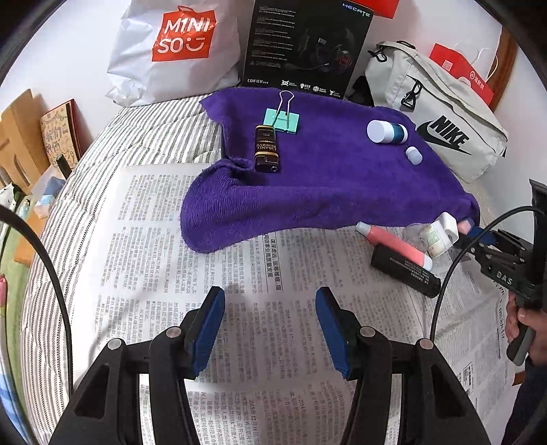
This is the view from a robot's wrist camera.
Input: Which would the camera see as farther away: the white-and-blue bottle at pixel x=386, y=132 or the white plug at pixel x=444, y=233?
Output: Probably the white-and-blue bottle.
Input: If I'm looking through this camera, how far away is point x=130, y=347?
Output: I'd say 2.5 inches.
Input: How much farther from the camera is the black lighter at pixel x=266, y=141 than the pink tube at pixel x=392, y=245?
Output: Around 1.6 inches deeper.
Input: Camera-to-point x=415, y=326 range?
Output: Point x=415, y=326 sits about 5.1 inches away.
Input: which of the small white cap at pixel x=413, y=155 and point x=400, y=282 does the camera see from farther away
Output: I'd go with the small white cap at pixel x=413, y=155.
